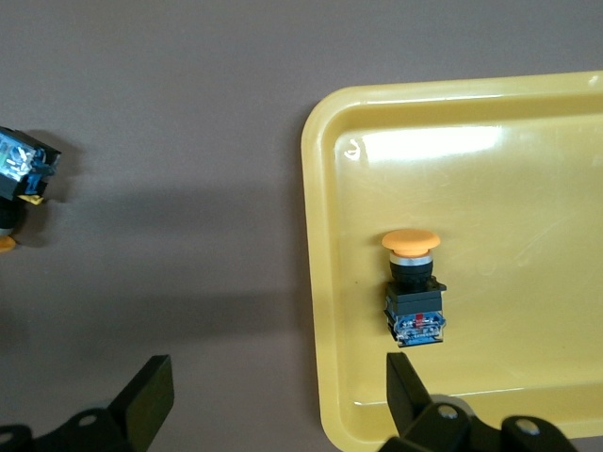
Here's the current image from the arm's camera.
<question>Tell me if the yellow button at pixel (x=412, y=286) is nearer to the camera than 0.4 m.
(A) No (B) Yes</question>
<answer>B</answer>
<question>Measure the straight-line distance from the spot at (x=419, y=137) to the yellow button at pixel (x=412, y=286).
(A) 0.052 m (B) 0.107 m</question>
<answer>B</answer>
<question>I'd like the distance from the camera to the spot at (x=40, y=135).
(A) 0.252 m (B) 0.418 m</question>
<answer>A</answer>
